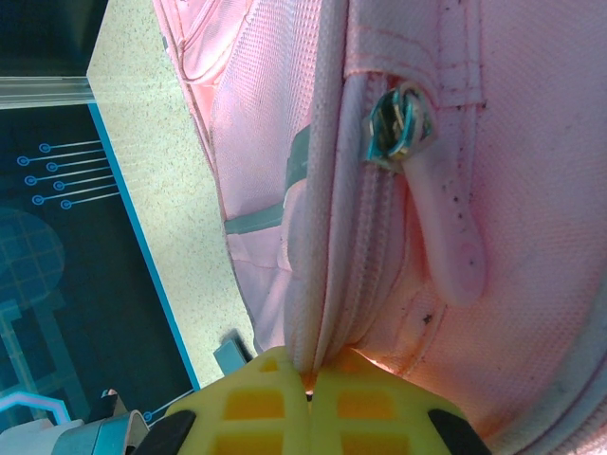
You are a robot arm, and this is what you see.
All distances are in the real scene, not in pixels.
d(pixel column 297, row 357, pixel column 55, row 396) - 74.2 cm.
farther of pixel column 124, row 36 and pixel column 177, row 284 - Pixel column 177, row 284.
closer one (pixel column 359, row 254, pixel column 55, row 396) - Pixel column 359, row 254.
